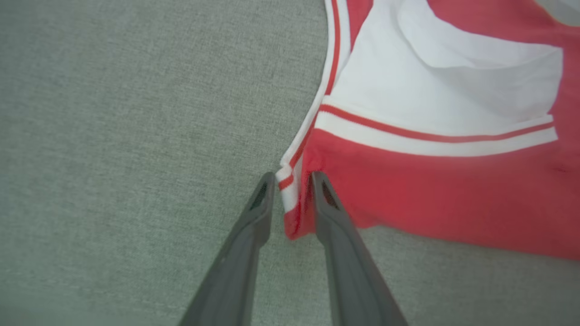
- need distance the point at (473, 274) to the point at (123, 228)
In cm, please.
- 20.1 cm
- I need the depth offset of the point at (473, 274) relative to the point at (79, 261), please. In cm, please.
- 2.8 cm
- The point at (123, 62) is how far from the camera? In cm, please.
- 12.3 cm
